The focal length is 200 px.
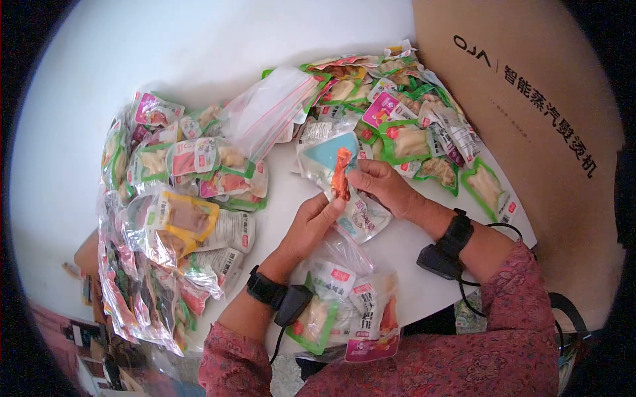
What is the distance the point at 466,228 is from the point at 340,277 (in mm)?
191

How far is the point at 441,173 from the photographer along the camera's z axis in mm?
302

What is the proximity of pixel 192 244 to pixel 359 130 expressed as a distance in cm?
36.9

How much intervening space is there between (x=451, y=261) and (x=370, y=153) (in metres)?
0.23

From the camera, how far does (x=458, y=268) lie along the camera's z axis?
23.2 cm

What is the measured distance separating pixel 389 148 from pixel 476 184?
7.13 inches

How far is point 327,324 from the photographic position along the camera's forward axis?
0.784 ft

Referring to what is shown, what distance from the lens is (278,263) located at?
0.892 feet

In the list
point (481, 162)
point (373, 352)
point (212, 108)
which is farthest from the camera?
point (212, 108)

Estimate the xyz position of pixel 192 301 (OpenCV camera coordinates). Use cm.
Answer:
(-25.5, 20.5, 30.7)

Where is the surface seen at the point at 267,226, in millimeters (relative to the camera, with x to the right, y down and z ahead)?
(-101, 53, 374)

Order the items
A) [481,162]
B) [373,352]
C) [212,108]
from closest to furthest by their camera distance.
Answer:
[373,352]
[481,162]
[212,108]

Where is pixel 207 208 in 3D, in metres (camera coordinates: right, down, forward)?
(-0.200, 0.018, 0.318)

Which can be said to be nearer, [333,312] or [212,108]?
[333,312]

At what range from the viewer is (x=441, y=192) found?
307mm

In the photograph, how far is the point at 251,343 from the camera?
0.23 meters

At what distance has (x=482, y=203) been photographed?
0.907 feet

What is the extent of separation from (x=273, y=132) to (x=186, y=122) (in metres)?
0.24

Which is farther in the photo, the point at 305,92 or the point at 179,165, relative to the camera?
the point at 305,92

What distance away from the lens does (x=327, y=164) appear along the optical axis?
10.44 inches

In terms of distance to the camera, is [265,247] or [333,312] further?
[265,247]

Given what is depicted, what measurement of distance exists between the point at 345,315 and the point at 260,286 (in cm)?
12.7

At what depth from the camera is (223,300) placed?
31.1 cm
